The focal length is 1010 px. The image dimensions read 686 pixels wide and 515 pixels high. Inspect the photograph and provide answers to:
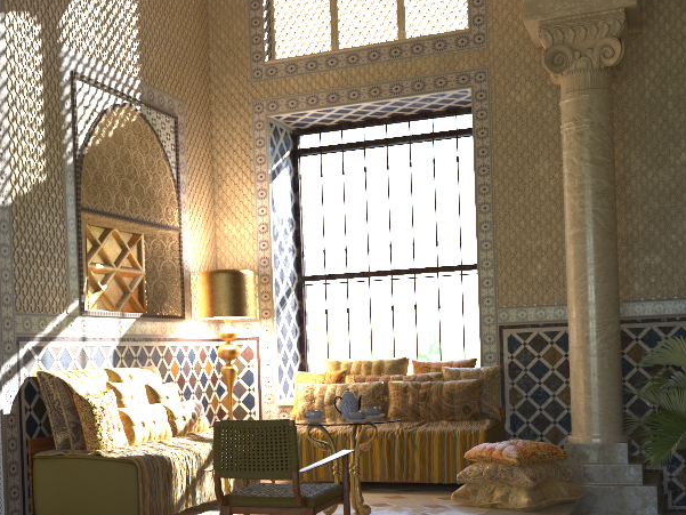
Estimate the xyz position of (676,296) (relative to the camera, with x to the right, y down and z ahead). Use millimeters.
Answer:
(3924, 479, 12327)

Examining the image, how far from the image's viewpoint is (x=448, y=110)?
14.4 m

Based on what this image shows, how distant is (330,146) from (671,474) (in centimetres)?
645

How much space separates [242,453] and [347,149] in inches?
331

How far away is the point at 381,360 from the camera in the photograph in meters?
13.2

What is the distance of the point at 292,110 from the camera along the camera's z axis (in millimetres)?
14085

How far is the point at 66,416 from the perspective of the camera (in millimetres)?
9783

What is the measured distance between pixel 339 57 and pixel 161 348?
4598 millimetres

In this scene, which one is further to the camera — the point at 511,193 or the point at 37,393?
the point at 511,193

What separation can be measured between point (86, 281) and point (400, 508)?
437cm

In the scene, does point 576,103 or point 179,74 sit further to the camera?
point 179,74

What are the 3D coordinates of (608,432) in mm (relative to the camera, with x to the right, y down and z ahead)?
(3004, 1983, 11570)

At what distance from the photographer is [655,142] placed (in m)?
12.6

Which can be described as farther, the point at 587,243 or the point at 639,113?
the point at 639,113

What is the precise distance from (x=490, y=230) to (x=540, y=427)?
2.56 meters

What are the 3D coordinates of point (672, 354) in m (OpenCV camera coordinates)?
(3.57, 1.07, 11.26)

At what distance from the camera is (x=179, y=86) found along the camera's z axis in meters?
13.6

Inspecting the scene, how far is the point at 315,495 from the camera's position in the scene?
710cm

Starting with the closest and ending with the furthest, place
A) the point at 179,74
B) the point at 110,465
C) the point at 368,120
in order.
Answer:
the point at 110,465, the point at 179,74, the point at 368,120

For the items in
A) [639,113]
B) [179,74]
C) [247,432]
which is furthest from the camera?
[179,74]

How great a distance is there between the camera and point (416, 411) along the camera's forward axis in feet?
40.6

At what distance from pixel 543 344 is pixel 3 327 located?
6609 mm

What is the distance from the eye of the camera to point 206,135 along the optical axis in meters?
14.3
